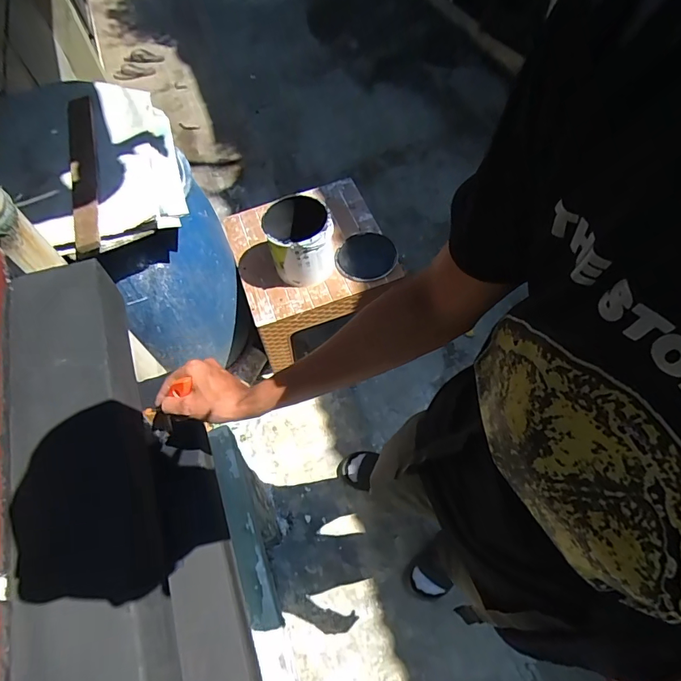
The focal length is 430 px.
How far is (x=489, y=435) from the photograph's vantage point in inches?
14.50

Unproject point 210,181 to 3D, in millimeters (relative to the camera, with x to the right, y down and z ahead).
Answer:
(-692, -849, 2306)

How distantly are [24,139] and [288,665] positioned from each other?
122.4 cm

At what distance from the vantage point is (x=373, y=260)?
1316 mm

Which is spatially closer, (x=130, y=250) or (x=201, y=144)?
(x=130, y=250)

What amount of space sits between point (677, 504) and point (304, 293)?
1102mm

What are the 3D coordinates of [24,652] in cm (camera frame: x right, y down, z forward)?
(-22.2, 21.9, 30.4)

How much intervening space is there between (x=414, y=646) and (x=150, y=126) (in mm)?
1507

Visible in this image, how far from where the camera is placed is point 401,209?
2023 millimetres

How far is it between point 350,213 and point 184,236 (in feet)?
1.909

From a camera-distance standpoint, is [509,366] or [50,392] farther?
[50,392]

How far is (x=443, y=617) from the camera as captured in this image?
1.212 m

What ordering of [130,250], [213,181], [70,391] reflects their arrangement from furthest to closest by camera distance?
[213,181] → [130,250] → [70,391]

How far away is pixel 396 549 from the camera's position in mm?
1315

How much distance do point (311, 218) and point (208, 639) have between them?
3.377 ft

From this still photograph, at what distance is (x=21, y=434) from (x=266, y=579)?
598mm

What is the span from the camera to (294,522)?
135.1cm

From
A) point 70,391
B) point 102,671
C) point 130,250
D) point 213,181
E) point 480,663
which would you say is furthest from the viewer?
point 213,181

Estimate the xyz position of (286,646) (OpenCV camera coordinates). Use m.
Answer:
(-0.097, 0.554, 0.783)

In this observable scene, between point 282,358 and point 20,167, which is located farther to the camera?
point 282,358

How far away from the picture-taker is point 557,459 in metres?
0.283

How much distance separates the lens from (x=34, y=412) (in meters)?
0.398

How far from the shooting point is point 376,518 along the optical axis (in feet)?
4.505
